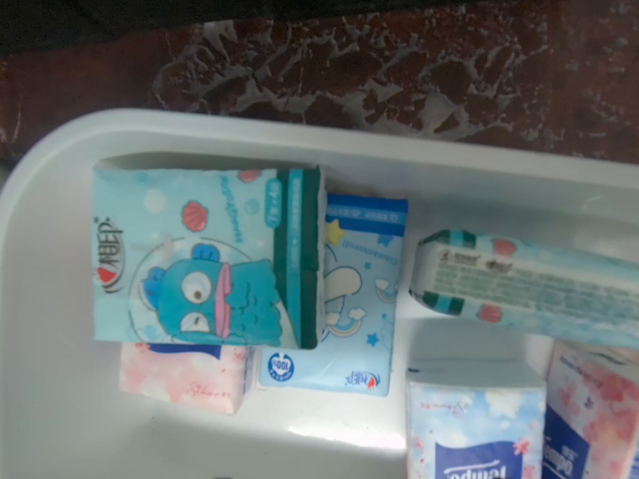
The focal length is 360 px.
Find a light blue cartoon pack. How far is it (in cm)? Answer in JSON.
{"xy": [348, 364], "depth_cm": 14.2}
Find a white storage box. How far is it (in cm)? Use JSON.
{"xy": [101, 460], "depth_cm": 16.0}
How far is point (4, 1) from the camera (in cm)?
13.0
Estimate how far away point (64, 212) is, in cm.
12.5
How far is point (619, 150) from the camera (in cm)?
15.5
